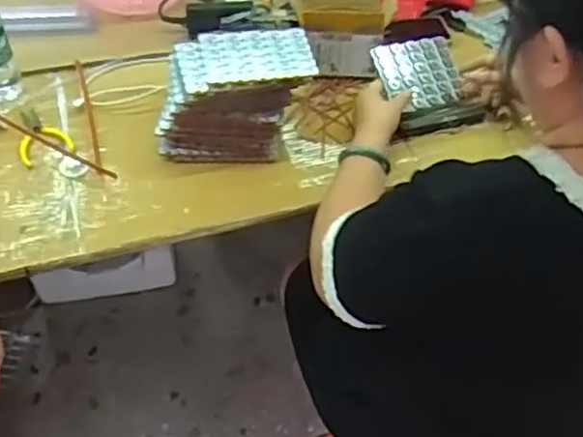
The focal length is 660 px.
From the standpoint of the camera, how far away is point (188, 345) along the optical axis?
1.692m

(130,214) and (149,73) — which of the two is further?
(149,73)

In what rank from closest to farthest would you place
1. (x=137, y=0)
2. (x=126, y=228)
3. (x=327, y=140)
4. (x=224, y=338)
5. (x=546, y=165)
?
1. (x=546, y=165)
2. (x=126, y=228)
3. (x=327, y=140)
4. (x=137, y=0)
5. (x=224, y=338)

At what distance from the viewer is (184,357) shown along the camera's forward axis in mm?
1676

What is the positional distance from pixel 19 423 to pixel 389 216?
1.235 m

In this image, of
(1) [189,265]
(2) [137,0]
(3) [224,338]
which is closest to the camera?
(2) [137,0]

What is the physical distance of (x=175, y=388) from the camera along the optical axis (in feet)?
5.348

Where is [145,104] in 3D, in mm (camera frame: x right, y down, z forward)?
(-230, -179, 1052)

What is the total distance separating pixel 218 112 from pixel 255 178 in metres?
0.107

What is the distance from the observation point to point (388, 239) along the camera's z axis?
2.263 feet

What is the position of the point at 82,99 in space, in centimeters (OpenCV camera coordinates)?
(-32.8, -18.8, 105.0)

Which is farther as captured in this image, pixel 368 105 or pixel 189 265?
pixel 189 265

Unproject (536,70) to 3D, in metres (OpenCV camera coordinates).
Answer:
(0.211, -0.128, 0.565)

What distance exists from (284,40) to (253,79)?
0.331ft

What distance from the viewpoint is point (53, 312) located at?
175.5 centimetres

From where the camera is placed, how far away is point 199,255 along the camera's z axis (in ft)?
6.189

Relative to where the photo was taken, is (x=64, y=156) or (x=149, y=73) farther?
(x=149, y=73)

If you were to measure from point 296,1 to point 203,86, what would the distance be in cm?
28.6

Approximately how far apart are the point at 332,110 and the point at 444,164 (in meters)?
0.438

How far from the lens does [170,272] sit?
1.741 metres

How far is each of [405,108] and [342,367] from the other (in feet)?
1.331

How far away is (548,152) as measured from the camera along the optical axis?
58.7 centimetres

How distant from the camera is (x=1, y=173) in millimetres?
938
